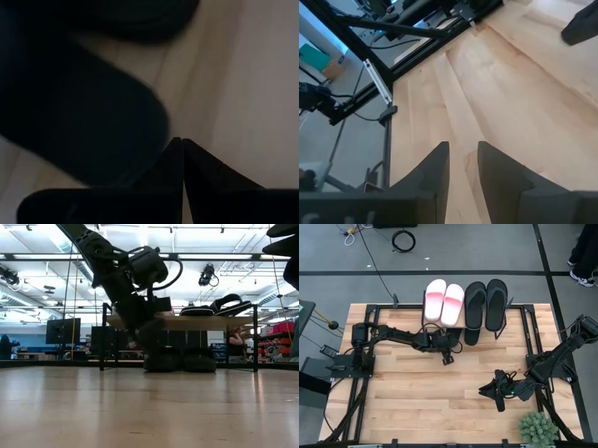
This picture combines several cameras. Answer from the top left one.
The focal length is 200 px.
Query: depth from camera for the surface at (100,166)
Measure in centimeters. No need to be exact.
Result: 14cm
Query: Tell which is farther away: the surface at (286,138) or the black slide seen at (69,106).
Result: The black slide seen at (69,106)
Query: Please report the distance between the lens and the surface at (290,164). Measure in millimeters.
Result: 115mm
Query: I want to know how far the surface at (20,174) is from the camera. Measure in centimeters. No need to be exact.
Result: 16cm
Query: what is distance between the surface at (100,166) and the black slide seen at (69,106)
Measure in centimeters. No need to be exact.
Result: 5cm
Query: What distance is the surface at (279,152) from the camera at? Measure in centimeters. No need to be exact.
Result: 12cm
